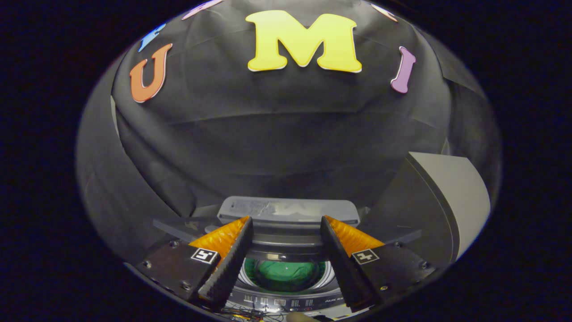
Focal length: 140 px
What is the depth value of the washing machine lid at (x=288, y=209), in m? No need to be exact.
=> I'd estimate 0.29 m.
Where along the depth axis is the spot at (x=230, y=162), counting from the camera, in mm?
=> 587 mm, roughly.
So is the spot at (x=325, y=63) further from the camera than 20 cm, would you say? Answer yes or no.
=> Yes
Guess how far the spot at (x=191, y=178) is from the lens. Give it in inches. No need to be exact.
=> The depth is 25 in.
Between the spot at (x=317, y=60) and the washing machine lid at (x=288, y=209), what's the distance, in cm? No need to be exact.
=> Looks like 48 cm.
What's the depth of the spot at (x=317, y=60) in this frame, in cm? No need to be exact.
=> The depth is 33 cm.
